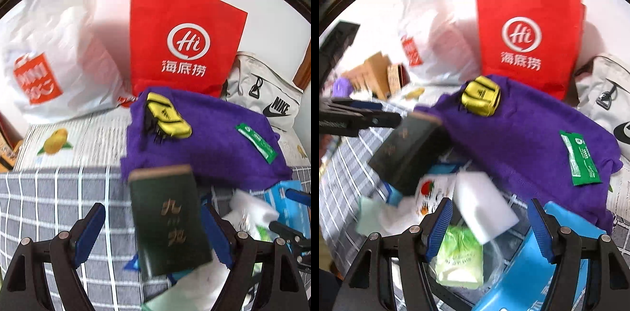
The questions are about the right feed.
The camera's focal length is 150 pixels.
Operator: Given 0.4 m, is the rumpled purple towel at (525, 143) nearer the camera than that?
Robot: Yes
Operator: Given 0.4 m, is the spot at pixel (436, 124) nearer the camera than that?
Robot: Yes
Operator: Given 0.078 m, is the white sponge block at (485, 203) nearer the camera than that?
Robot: No
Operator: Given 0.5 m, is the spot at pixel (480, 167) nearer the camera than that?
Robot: Yes
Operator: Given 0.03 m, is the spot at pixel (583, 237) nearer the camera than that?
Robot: No
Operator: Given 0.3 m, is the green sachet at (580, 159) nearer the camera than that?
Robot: Yes
